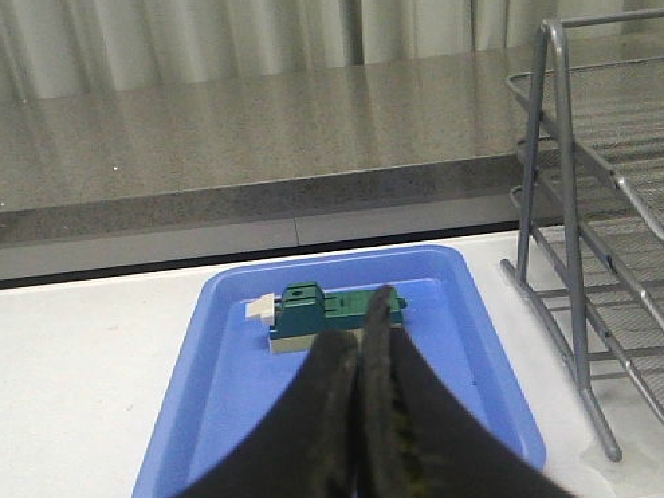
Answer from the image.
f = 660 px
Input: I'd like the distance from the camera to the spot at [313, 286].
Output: 23.3 inches.
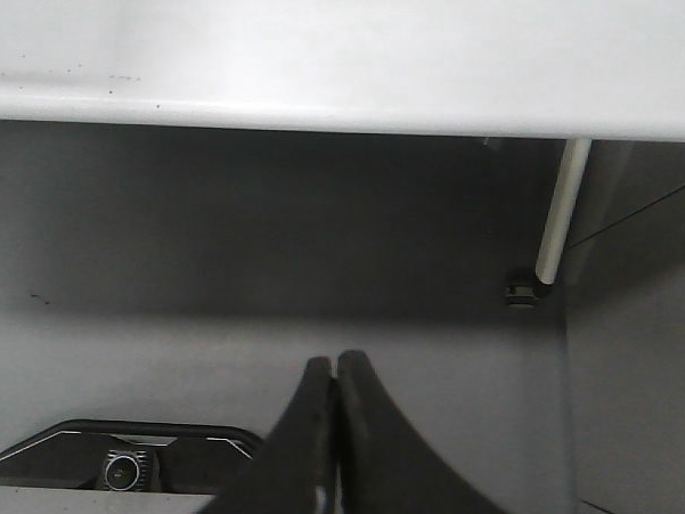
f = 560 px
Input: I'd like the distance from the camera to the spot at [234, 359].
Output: 40.5 inches.
